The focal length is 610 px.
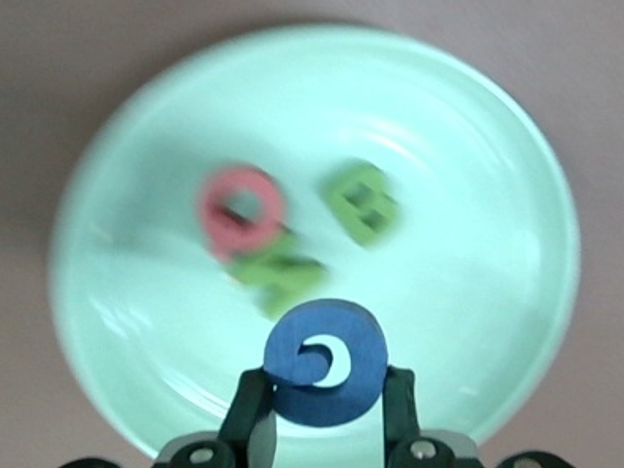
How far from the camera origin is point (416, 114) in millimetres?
226

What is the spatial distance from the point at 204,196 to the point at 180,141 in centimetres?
2.3

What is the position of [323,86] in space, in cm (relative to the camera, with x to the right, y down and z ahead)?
(0.4, -5.4, 21.9)

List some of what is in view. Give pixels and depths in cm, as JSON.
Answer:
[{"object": "red round letter", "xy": [244, 209], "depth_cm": 23.8}, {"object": "blue round letter", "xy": [326, 362], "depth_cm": 15.2}]

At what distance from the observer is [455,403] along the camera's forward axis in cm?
27.3

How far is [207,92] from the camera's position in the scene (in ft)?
0.693

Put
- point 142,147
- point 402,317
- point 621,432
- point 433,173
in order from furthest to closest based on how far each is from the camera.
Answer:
point 621,432, point 402,317, point 433,173, point 142,147

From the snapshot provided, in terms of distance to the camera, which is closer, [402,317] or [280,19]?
[280,19]

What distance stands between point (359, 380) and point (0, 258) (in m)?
0.161

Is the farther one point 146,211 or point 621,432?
point 621,432

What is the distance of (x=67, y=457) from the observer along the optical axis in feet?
0.918

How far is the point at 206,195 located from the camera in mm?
232

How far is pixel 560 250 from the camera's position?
240 mm

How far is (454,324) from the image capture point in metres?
0.265

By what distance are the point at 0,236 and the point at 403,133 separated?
6.16 inches

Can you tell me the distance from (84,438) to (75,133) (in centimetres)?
13.3

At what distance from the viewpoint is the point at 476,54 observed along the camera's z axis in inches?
9.01

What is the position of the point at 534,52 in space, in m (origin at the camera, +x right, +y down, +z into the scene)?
(0.088, -0.072, 0.230)
